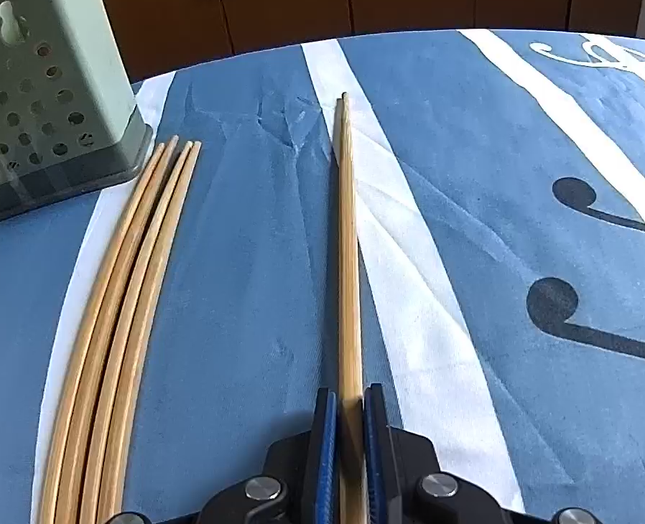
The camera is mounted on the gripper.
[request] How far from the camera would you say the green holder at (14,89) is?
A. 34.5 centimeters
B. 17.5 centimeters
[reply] B. 17.5 centimeters
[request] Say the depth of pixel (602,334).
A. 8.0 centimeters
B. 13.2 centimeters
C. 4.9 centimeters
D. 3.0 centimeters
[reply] B. 13.2 centimeters
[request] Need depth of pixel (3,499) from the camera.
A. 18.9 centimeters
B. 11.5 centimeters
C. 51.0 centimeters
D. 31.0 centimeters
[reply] B. 11.5 centimeters
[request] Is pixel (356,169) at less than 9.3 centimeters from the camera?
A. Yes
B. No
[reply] B. No
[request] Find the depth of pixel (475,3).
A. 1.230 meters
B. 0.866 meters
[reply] A. 1.230 meters
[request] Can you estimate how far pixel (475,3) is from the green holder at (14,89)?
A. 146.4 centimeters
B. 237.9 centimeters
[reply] A. 146.4 centimeters
